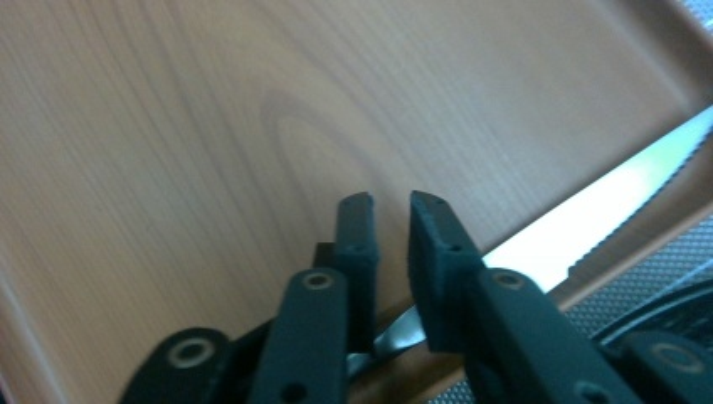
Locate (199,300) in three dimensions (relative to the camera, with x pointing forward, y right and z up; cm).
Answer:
(13.9, -6.0, -3.8)

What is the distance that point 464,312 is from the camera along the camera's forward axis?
74 mm

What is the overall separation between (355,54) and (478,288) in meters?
0.102

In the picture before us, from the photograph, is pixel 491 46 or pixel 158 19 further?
pixel 158 19

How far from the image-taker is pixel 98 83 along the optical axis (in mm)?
152

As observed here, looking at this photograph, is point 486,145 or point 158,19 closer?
point 486,145

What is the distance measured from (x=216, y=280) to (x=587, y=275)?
130 mm

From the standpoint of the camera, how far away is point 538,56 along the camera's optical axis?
128 millimetres

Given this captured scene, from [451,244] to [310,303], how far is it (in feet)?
0.107

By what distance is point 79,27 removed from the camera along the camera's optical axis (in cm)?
15.6

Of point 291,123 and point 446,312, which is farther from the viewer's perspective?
point 291,123

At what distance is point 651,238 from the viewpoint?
0.114m

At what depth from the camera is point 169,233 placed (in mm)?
142

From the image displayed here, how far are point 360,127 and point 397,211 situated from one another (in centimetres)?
3.4

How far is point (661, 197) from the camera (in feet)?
0.384

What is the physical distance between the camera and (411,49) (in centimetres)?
13.4

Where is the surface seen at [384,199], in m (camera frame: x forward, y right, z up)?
(0.131, 0.010, 0.001)
